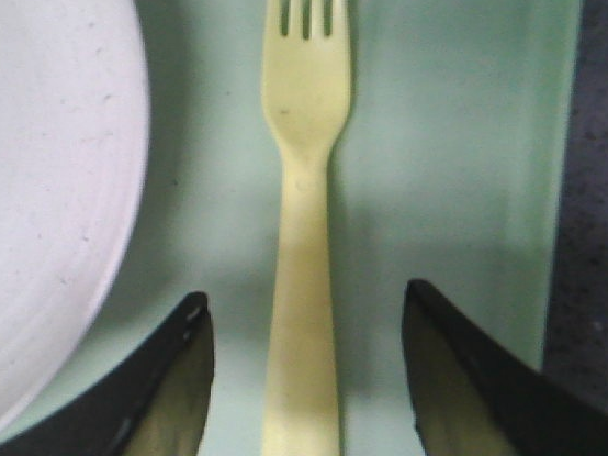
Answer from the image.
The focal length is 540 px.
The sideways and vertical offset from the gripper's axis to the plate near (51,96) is 8 cm to the left and 4 cm up.
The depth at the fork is 15 cm.
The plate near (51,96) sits 10 cm from the gripper's fingertips.
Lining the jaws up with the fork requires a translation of 0 cm to the left and 5 cm up.
